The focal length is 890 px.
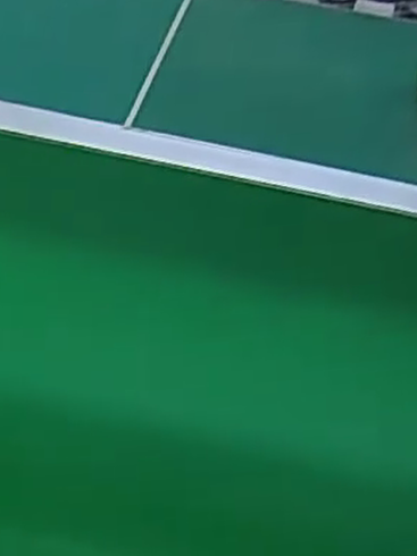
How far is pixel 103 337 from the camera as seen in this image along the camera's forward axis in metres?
0.998

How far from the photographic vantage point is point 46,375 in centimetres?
101.4

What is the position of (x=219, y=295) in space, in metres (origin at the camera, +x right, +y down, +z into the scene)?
(0.011, 0.020, 0.940)

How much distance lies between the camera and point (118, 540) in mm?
965

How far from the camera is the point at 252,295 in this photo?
3.037ft

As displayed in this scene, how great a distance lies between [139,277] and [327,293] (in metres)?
0.215

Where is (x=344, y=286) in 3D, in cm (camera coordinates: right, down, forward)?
(13.1, 1.0, 87.9)

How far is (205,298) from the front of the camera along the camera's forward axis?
95.0cm

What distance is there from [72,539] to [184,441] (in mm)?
185

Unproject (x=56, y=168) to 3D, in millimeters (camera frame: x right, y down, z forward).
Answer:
(-171, -121, 994)

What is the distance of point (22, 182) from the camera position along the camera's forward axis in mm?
1003

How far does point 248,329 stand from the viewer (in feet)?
3.037

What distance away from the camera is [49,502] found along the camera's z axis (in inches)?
39.53

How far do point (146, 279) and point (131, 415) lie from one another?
0.153 m

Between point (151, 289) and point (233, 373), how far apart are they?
0.132 meters

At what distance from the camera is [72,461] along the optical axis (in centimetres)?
99.8
